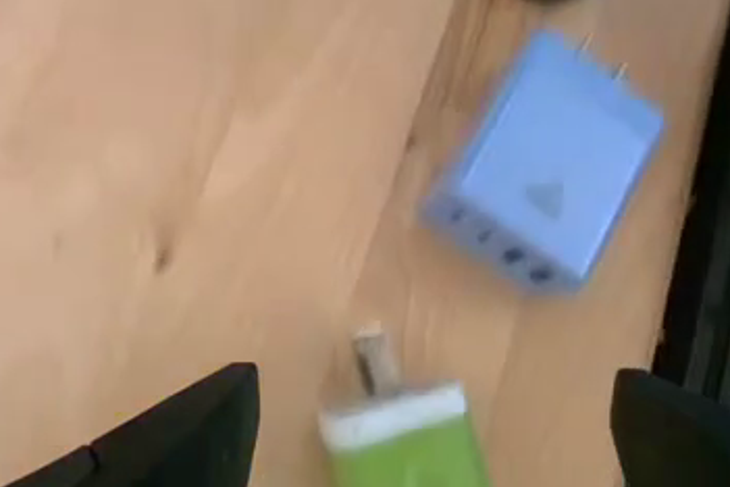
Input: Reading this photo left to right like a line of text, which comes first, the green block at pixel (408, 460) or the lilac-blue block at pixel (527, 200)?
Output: the green block
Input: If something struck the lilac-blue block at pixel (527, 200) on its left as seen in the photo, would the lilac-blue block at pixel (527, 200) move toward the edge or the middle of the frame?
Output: the edge
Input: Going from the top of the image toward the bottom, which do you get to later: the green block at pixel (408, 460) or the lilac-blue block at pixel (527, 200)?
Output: the green block
